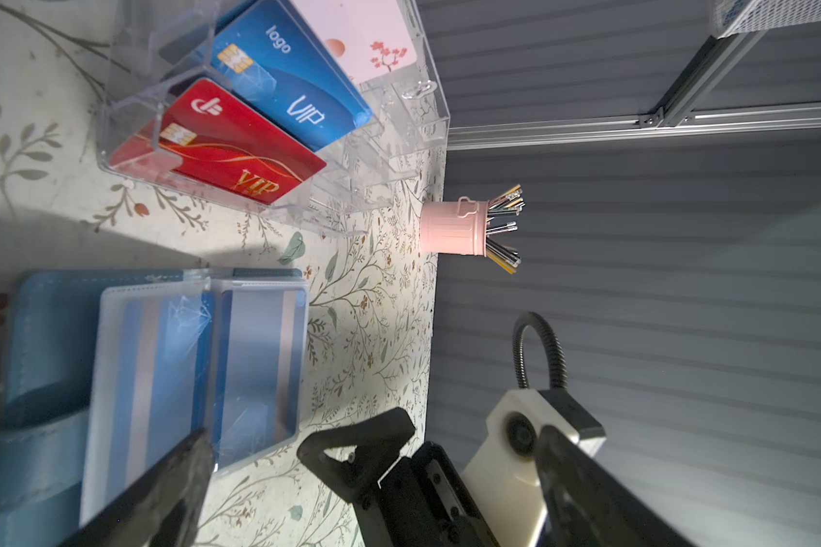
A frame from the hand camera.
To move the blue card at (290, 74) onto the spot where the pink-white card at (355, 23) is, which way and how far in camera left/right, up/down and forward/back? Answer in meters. right 0.027, up 0.026, forward 0.009
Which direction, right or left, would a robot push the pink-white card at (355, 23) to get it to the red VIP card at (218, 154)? left
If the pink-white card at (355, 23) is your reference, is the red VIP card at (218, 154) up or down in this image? down
